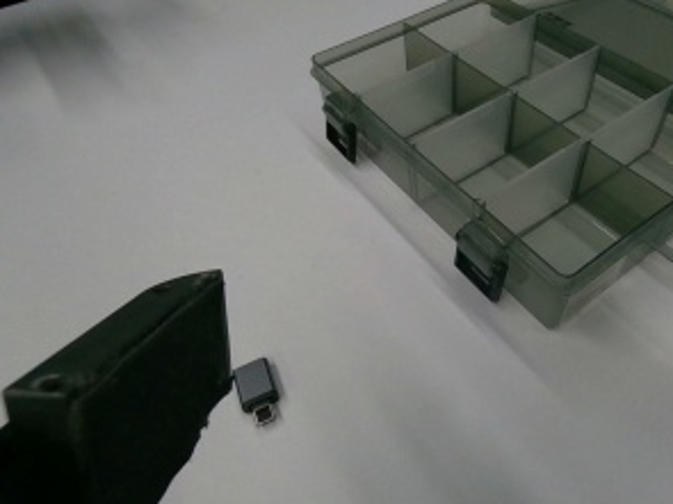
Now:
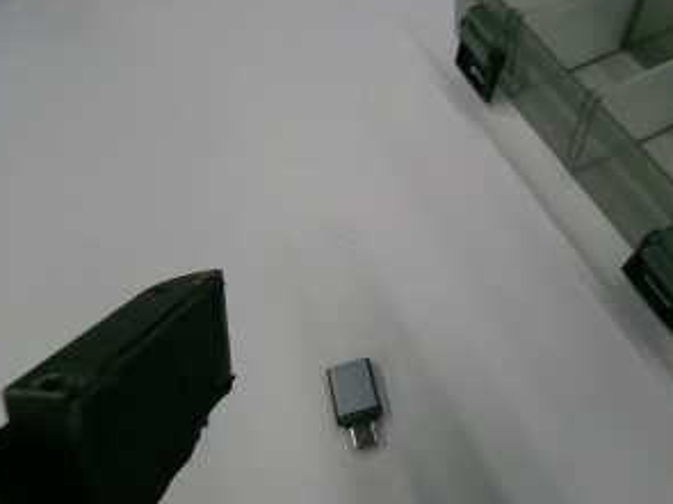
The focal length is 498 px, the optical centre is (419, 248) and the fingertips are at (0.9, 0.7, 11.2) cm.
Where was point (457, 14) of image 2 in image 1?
[323, 103]
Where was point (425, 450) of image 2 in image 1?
[313, 418]
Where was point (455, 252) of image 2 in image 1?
[332, 273]
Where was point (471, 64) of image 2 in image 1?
[338, 138]
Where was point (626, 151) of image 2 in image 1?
[436, 178]
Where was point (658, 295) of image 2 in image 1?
[480, 277]
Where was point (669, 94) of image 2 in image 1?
[477, 138]
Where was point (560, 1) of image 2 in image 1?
[390, 83]
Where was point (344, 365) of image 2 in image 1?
[247, 364]
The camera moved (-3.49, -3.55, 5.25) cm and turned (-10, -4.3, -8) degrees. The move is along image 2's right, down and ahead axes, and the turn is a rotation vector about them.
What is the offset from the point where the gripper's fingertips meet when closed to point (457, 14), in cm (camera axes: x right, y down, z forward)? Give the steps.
Match in image 1: (323, 103)
Lens distortion: small
Without the rotation = (323, 103) rotated by (10, 4.3, 8) degrees = (384, -5)
Parallax in x = 384 - 457 = -73 px
Pixels from centre = 384 - 419 = -35 px
Depth = (focal length * move right - pixels from centre * move ahead) / parallax = (498 * (-3.49) - (-35) * 5.25) / (-73) = (-1738.02 - (-183.75)) / (-73) = -1554.27 / (-73) = 21.3 cm
Right of the camera = (x - centre x) * depth / focal length = (457 - 419) * 21.3 / 498 = 1.6 cm
Down from the camera = (y - centre y) * depth / focal length = (14 - 248) * 21.3 / 498 = -10.0 cm
From the fingertips = (right, down, depth) - fingertips = (1.6, -10.0, 21.3) - (0.9, 0.7, 11.2) = (0.7, -10.7, 10.1) cm
Would the fingertips close on that exact spot? no
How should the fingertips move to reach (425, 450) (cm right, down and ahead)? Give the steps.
Match in image 1: (313, 418)
Lens distortion: small
Without the rotation = (313, 418) rotated by (10, 4.3, 8) degrees = (339, 311)
Parallax in y = 311 - 450 = -139 px
Pixels from centre = 311 - 248 = 63 px
Depth = (focal length * move down - pixels from centre * move ahead) / parallax = (498 * (-3.55) - 63 * 5.25) / (-139) = (-1767.9 - 330.75) / (-139) = -2098.65 / (-139) = 15.1 cm
Right of the camera = (x - centre x) * depth / focal length = (425 - 419) * 15.1 / 498 = 0.2 cm
Down from the camera = (y - centre y) * depth / focal length = (450 - 248) * 15.1 / 498 = 6.1 cm
From the fingertips = (right, down, depth) - fingertips = (0.2, 6.1, 15.1) - (0.9, 0.7, 11.2) = (-0.7, 5.4, 3.9) cm
Would the fingertips close on that exact spot? no
